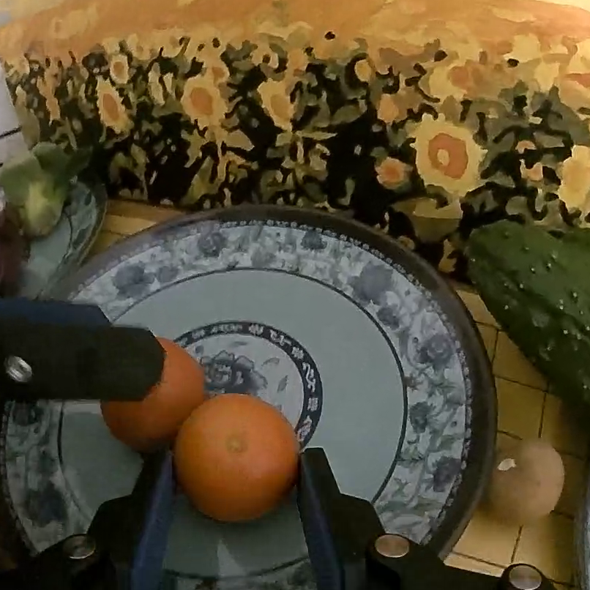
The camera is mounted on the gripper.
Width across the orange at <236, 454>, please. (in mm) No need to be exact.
33 mm

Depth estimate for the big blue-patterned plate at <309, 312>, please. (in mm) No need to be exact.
170 mm

